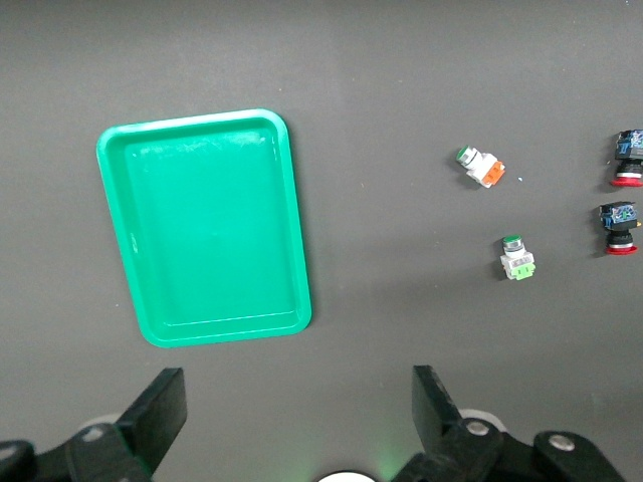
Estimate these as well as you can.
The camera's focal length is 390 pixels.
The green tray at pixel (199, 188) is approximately 26.2 centimetres in width.
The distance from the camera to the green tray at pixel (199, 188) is 56.8 centimetres.
